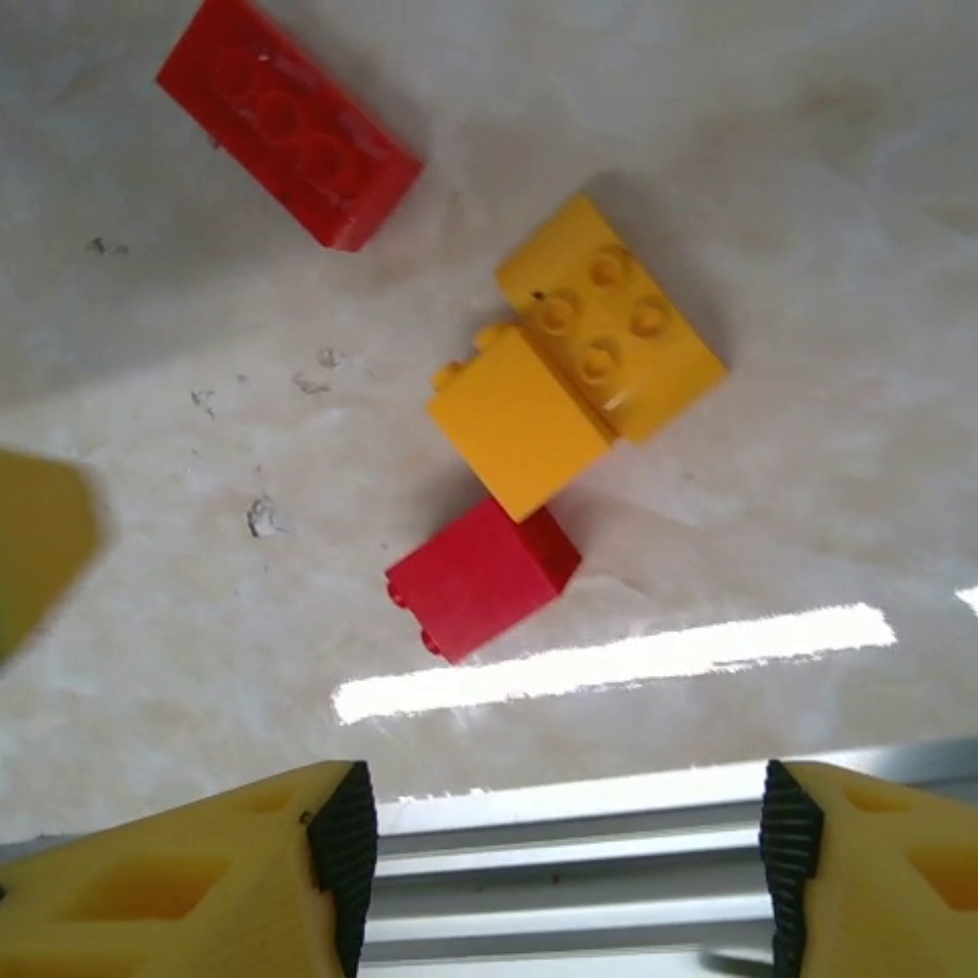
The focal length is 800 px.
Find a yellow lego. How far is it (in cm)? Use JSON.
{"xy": [593, 306], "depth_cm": 20.0}
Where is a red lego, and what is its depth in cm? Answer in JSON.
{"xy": [312, 147], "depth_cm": 20.4}
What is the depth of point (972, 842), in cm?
7.0
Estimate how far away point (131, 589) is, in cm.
27.1
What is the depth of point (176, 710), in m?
0.28
